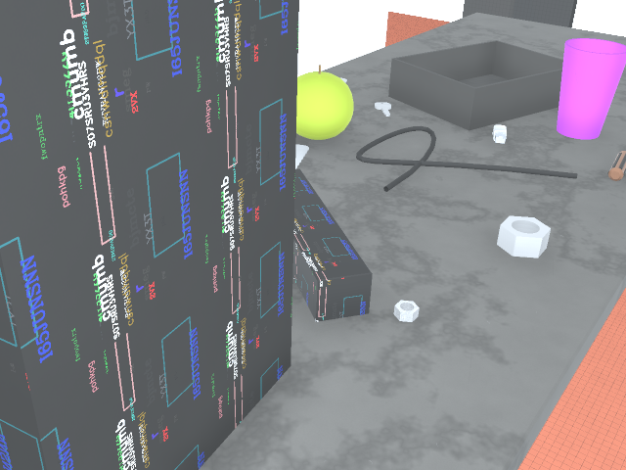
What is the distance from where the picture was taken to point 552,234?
2.158ft

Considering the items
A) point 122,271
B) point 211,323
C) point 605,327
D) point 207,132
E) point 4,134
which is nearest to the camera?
point 4,134

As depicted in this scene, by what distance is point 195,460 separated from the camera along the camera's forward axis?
39.2 cm

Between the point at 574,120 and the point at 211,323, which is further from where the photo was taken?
the point at 574,120

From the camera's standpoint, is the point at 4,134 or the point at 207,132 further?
the point at 207,132

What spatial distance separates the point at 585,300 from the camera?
1.850 feet

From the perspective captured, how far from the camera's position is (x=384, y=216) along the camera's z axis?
2.222ft

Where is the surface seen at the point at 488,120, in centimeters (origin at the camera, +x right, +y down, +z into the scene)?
(22.6, -14.6, 90.4)

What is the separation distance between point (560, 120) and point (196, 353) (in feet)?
2.207

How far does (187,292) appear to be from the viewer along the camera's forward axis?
340 mm

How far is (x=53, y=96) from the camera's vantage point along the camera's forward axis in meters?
0.235

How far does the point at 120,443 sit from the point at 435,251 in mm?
368

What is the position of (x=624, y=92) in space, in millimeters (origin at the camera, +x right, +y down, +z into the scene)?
(466, -213, 1052)

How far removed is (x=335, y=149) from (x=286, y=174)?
0.429m

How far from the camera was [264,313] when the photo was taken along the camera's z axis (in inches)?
16.62

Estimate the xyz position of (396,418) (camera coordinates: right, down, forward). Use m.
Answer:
(0.052, 0.115, 0.441)

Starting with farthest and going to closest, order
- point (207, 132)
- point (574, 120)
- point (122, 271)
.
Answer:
1. point (574, 120)
2. point (207, 132)
3. point (122, 271)

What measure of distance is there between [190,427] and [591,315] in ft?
1.083

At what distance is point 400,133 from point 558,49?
1.840ft

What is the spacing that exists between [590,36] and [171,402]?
1.264 m

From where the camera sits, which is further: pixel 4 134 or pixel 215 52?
pixel 215 52

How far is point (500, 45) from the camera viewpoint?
1.075 metres

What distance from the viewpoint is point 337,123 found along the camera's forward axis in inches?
31.93
